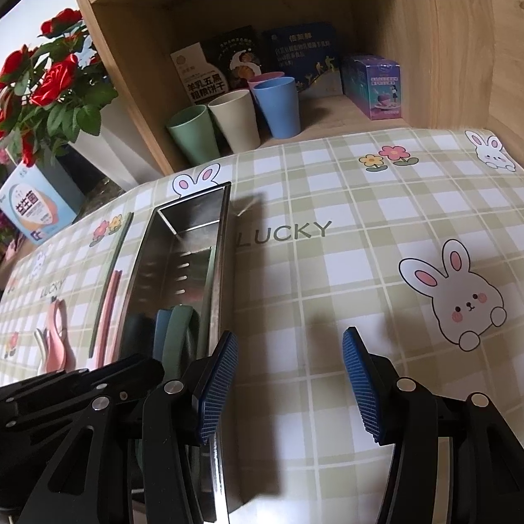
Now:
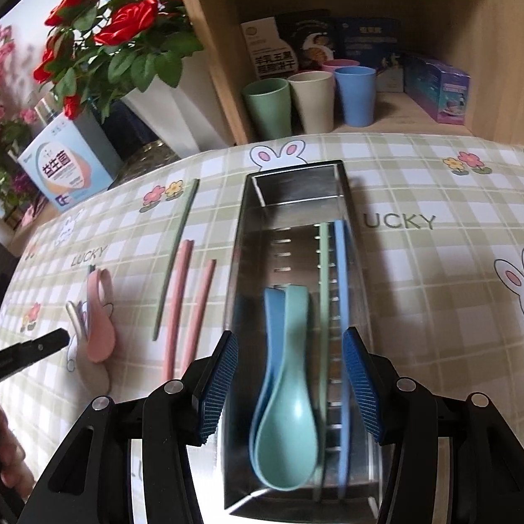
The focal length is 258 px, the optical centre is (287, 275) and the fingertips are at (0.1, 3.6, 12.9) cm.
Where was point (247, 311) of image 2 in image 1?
[144, 331]
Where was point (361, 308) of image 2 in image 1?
[215, 326]
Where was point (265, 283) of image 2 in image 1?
[165, 304]
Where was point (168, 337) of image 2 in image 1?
[97, 354]
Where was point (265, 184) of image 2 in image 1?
[170, 214]
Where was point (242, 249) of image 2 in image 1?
[141, 277]
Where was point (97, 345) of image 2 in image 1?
[53, 365]
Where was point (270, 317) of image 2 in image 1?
[156, 335]
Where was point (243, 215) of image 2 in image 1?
[143, 247]
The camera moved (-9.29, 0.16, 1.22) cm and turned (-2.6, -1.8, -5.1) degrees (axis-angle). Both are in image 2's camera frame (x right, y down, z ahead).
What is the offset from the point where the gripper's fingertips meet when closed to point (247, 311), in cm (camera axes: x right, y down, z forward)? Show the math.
Match in image 1: (144, 331)
Lens distortion: too large to triangulate
Estimated depth ≈ 18.4 cm
Right of the camera = (x − centre x) × depth / focal length = (247 − 287) × 18.4 / 258 = -2.9 cm
Down from the camera = (y − centre y) × depth / focal length = (311 − 275) × 18.4 / 258 = 2.6 cm
Offset = (right, down, depth) − fingertips = (-2.9, 2.6, 18.4) − (0.1, 3.6, 12.9) = (-3.0, -1.0, 5.5) cm
Between the fingers? no
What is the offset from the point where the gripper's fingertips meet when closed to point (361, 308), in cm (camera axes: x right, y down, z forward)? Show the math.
Match in image 1: (215, 326)
Lens distortion: small
With the camera's turn undone = (215, 326) rotated by (2.6, 1.8, 5.1) degrees = (220, 307)
Disparity in x = 220 − 361 = -141 px
Pixels from centre = 220 − 287 = -67 px
Depth = (focal length × move right − pixels from centre × move ahead) / disparity = (258 × (-9.29) − (-67) × 1.22) / (-141) = (-2396.82 − (-81.74)) / (-141) = -2315.08 / (-141) = 16.4 cm
Right of the camera ≈ 4.9 cm
Down from the camera ≈ 2.2 cm
Offset = (right, down, depth) − fingertips = (4.9, 2.2, 16.4) − (0.1, 3.6, 12.9) = (4.8, -1.4, 3.5) cm
Between the fingers? no
